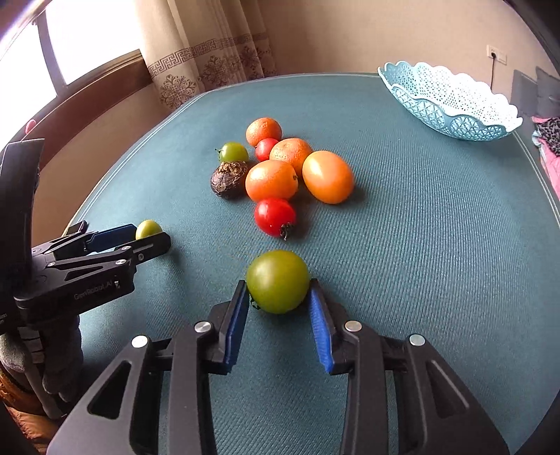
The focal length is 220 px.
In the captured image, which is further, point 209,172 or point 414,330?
point 209,172

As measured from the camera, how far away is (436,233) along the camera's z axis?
0.124m

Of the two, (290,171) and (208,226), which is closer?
(290,171)

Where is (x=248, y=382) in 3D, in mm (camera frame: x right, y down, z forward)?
(-17, 88, 101)

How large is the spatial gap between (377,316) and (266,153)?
170 mm

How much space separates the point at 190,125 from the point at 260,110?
144 mm

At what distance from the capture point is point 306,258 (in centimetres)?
14.2

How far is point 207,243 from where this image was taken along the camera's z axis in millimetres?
170

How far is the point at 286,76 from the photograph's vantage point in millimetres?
468

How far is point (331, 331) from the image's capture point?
7.1 centimetres

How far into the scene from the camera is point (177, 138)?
1.074 feet

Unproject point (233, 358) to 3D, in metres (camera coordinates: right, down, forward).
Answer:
(-0.016, 0.047, 0.068)

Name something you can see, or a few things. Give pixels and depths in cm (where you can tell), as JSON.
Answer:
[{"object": "light blue lattice basket", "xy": [452, 105]}, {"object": "dark wrinkled fruit", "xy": [229, 176], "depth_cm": 18.2}, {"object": "red tomato", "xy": [275, 217], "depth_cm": 14.1}, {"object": "small green tomato", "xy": [233, 152], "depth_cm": 20.4}, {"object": "larger green tomato", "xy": [278, 279], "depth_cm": 10.2}]

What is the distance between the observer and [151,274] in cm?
16.3

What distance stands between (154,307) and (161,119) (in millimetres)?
739

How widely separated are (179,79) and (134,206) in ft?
1.892

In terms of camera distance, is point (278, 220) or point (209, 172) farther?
point (209, 172)

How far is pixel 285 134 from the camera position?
24.5 cm
